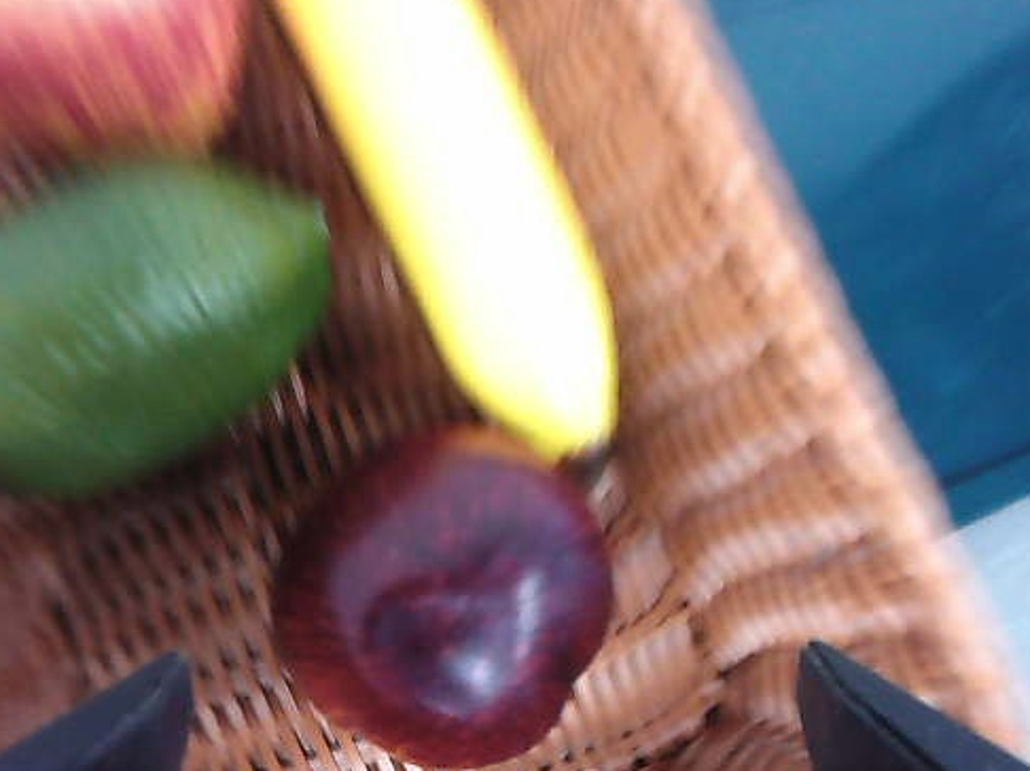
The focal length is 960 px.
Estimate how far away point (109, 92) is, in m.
0.177
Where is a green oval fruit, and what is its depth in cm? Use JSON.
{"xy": [104, 325], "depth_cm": 16.7}
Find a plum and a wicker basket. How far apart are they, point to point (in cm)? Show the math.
Plum: at (446, 598), depth ≈ 16.1 cm
Wicker basket: at (738, 467), depth ≈ 20.1 cm
Difference across the image ≈ 6.3 cm
Depth difference = 20.1 - 16.1 = 4.0 cm
Straight-line distance = √(difference across the image² + depth difference²) = √(6.3² + 4.0²) = 7.5 cm
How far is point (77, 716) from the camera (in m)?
0.103
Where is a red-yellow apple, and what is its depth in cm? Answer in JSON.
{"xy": [62, 22], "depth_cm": 16.9}
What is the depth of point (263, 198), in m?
0.185
